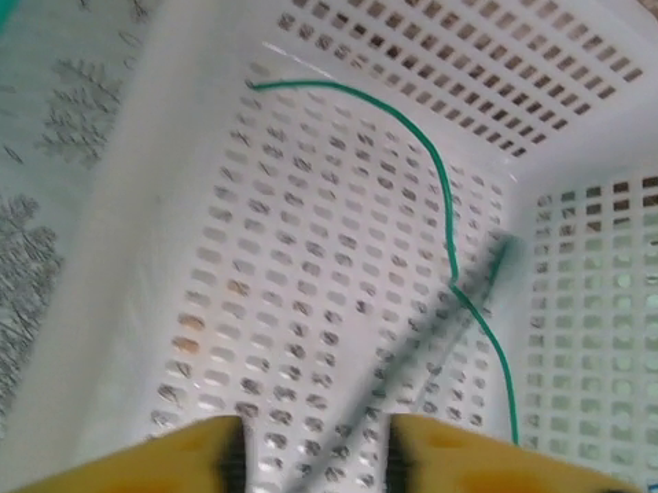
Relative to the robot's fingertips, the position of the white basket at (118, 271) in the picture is higher.
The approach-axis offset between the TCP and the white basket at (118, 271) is 3 cm.
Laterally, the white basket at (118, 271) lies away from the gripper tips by 4 cm left.
